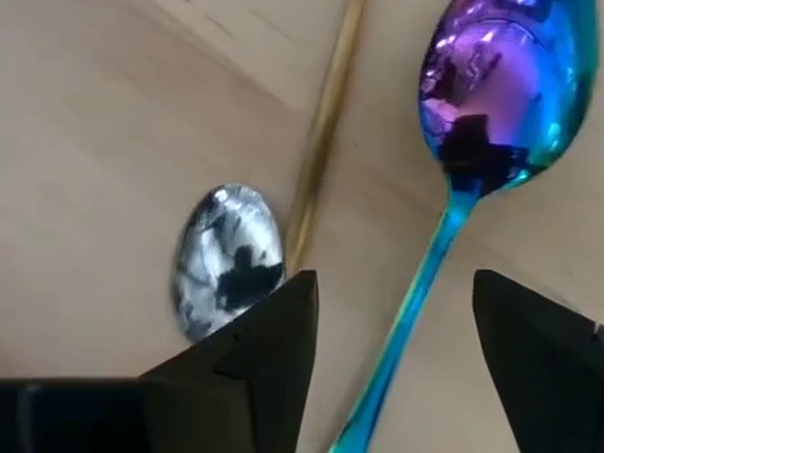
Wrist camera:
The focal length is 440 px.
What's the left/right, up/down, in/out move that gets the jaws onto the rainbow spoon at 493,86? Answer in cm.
2.3 centimeters right; 4.6 centimeters up; 1.8 centimeters forward.
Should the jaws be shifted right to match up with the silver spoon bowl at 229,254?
No.
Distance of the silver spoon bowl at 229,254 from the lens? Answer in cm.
13.9 centimeters.
